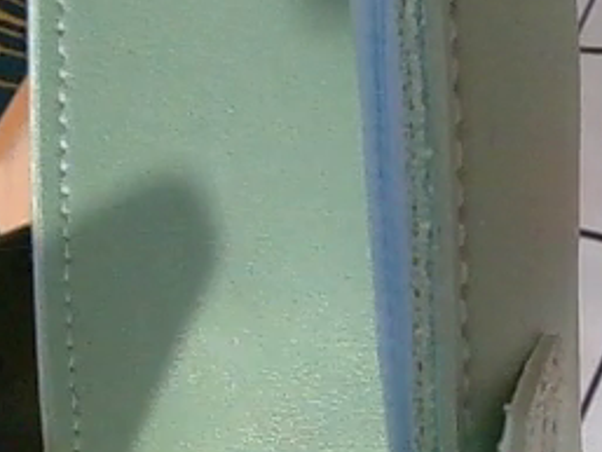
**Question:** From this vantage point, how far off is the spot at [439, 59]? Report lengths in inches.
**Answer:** 3.2 inches.

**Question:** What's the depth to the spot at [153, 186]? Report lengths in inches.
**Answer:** 4.9 inches.

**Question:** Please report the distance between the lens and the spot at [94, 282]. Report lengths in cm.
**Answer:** 12.6 centimeters.

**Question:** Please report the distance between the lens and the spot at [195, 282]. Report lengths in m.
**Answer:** 0.127 meters.

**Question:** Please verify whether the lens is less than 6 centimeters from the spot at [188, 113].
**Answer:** Nope.

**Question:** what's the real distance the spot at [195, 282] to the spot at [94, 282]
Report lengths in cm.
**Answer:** 1.3 centimeters.

